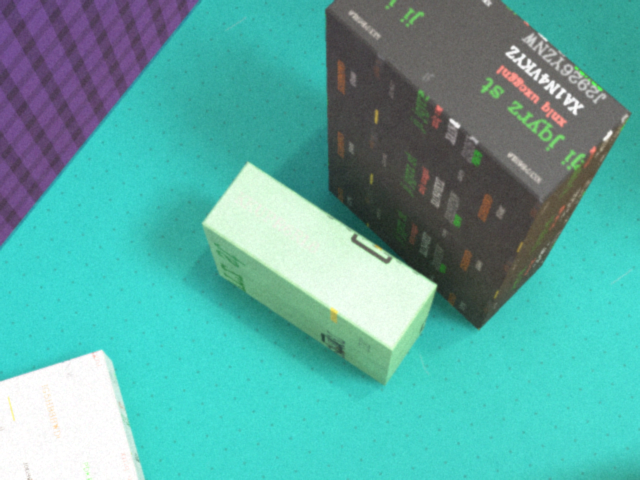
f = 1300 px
Q: Checking: how far is the box at column 460, row 139 from my camera right now?
A: ~14.9in
Q: Along the viewing direction, how far away is the spot at pixel column 200, row 379?
A: ~20.7in
Q: At what distance from the camera does the spot at pixel column 191, row 93 appear?
A: ~22.1in
Q: Does the spot at pixel column 521, row 228 or the spot at pixel column 429, row 253 sit farther from the camera?
A: The spot at pixel column 429, row 253
Q: Compute the depth of the spot at pixel column 521, row 277 in camera coordinates.
A: ~19.6in
Q: In the actual world, the box at column 460, row 139 is how far from the spot at pixel column 429, row 253?
A: ~4.9in
Q: So how far away from us is the spot at pixel column 270, row 296 in this picture?
A: ~20.0in
Q: What is the distance between the camera and the spot at pixel column 150, row 147?
A: ~21.8in
